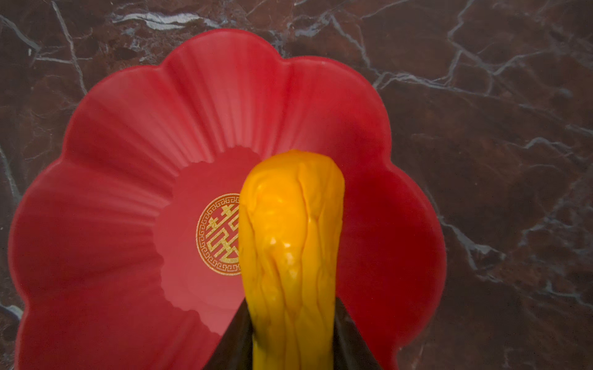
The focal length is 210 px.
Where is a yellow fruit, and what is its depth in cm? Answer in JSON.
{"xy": [291, 210], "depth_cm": 7.1}
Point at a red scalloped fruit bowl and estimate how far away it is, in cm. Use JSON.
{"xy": [130, 302], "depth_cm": 15.4}
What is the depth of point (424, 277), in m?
0.10
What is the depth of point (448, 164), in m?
0.16
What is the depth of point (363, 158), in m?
0.12
